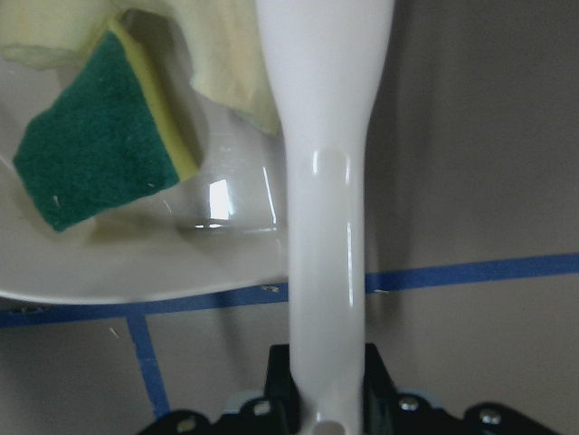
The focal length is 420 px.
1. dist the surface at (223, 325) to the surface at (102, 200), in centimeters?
8.3 cm
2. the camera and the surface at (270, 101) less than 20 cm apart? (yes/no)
yes
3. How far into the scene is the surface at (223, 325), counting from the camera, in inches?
8.1 in
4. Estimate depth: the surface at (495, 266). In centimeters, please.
18.7 cm
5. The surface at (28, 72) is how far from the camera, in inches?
6.8 in
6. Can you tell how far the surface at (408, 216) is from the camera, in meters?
0.183 m
